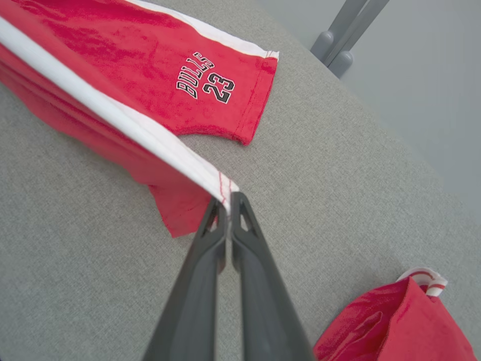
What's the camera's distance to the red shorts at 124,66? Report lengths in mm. 259 millimeters
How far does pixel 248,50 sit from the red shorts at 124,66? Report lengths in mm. 152 millimeters
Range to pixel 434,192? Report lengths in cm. 34.0 centimeters
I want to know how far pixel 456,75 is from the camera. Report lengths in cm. 48.8 centimeters
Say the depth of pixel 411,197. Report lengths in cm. 32.2 centimeters
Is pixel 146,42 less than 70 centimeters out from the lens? Yes
